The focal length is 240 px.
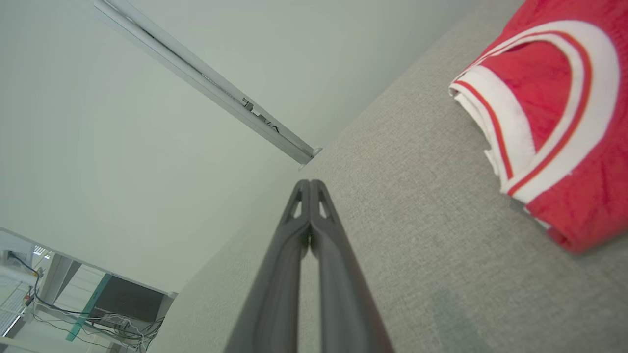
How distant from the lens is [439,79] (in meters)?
0.280

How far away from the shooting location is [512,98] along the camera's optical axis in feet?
0.473

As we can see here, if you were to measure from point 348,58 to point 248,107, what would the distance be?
0.304 metres

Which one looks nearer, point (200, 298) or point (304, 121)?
point (200, 298)

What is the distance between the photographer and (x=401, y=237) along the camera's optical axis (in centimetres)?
19.5

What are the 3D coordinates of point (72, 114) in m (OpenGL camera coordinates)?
(-0.682, 0.167, -0.660)

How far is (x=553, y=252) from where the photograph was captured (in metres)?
0.123

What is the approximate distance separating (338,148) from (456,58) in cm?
18.9

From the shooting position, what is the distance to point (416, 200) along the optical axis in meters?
0.204

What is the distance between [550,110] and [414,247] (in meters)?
0.119

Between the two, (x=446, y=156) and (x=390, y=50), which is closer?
(x=446, y=156)

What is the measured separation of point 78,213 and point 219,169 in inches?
22.00

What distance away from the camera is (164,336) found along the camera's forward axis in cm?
50.4

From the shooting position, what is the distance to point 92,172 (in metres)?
0.755

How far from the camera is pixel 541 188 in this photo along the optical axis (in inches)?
4.64

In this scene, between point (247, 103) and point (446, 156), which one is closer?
point (446, 156)

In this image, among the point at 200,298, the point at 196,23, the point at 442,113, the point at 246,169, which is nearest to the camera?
the point at 442,113

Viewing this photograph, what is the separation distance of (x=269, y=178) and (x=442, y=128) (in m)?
0.637

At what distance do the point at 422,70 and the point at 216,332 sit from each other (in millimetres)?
465

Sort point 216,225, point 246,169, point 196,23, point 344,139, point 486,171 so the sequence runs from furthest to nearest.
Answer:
point 216,225, point 246,169, point 196,23, point 344,139, point 486,171

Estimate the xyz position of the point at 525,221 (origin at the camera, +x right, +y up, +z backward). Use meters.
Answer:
(0.127, -0.028, -0.140)

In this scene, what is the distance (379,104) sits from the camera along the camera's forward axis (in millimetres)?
368

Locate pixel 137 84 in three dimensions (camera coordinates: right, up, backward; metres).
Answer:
(-0.464, 0.237, -0.628)
